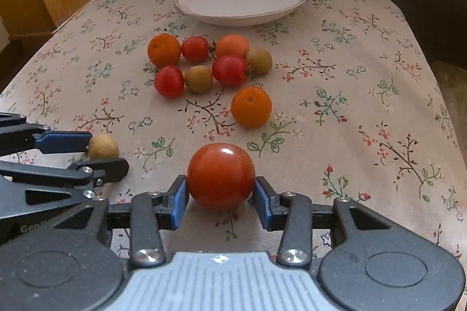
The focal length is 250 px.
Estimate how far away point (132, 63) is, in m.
0.28
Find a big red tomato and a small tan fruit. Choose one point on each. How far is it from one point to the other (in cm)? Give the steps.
Big red tomato: pixel (230, 68), depth ≈ 21.6 cm
Small tan fruit: pixel (198, 77), depth ≈ 22.1 cm
Difference across the image ≈ 2.9 cm
Depth difference = 22.1 - 21.6 = 0.5 cm
Distance = sqrt(difference across the image^2 + depth difference^2) = sqrt(2.9^2 + 0.5^2) = 2.9 cm
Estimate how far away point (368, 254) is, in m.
0.05
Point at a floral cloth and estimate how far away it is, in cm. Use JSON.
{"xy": [360, 126], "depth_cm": 18.2}
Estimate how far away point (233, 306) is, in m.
0.04
